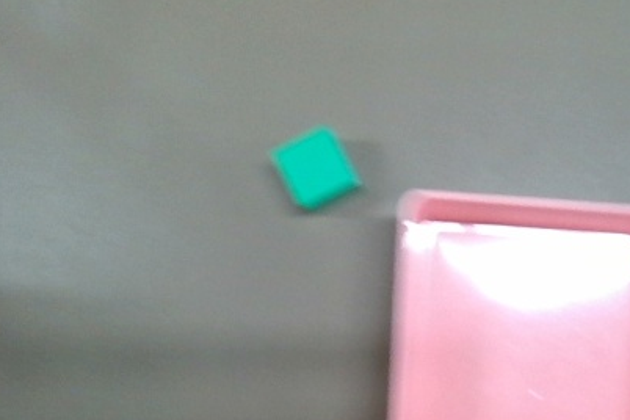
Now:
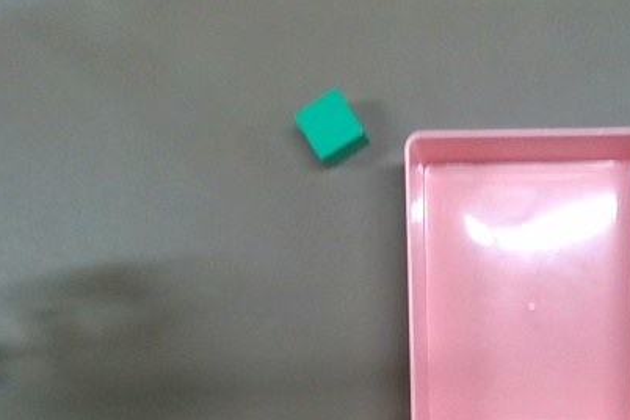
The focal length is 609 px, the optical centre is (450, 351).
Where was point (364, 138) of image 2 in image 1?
[355, 186]
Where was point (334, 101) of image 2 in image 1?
[323, 140]
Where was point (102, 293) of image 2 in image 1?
[23, 339]
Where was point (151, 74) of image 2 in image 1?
[105, 85]
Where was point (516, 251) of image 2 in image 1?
[523, 330]
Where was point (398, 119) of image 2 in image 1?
[397, 166]
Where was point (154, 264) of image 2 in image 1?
[90, 309]
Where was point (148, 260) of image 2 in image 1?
[83, 305]
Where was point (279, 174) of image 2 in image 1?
[251, 217]
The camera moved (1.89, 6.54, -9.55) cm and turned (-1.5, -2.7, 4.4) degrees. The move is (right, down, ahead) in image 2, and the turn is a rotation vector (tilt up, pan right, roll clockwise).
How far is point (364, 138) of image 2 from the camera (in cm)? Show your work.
In image 1: (355, 186)
Lens distortion: small
Without the rotation = (355, 186) rotated by (1.5, 2.7, -4.4) degrees = (371, 177)
Shift in y = 177 - 138 = 39 px
Pixels from centre = 177 - 351 = -174 px
Depth = (focal length * move down - pixels from centre * move ahead) / shift = (609 * 6.54 - (-174) * (-9.55)) / 39 = (3982.86 - 1661.7) / 39 = 2321.16 / 39 = 59.5 cm
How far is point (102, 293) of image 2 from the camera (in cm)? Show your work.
In image 1: (23, 339)
Lens distortion: small
Without the rotation = (23, 339) rotated by (1.5, 2.7, -4.4) degrees = (64, 354)
Shift in y = 354 - 293 = 61 px
Pixels from centre = 354 - 351 = 3 px
Depth = (focal length * move down - pixels from centre * move ahead) / shift = (609 * 6.54 - 3 * (-9.55)) / 61 = (3982.86 - (-28.65)) / 61 = 4011.51 / 61 = 65.8 cm
